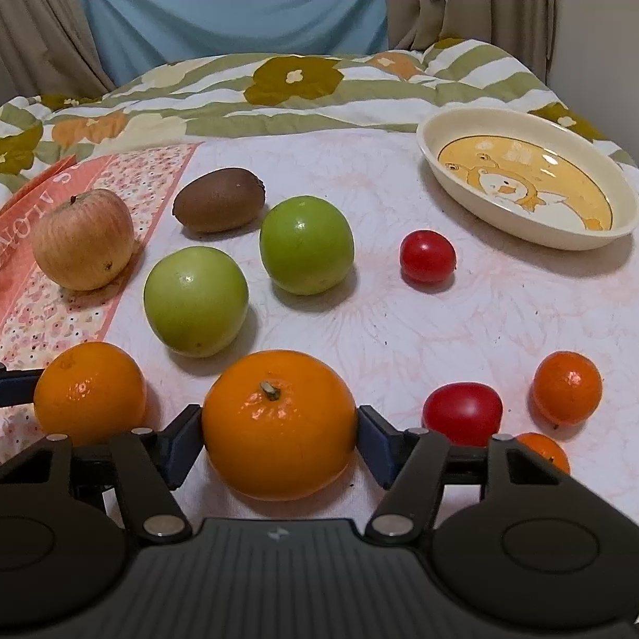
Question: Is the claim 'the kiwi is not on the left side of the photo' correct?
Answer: no

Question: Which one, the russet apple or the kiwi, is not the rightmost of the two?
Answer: the russet apple

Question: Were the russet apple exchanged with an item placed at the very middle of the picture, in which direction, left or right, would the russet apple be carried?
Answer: right

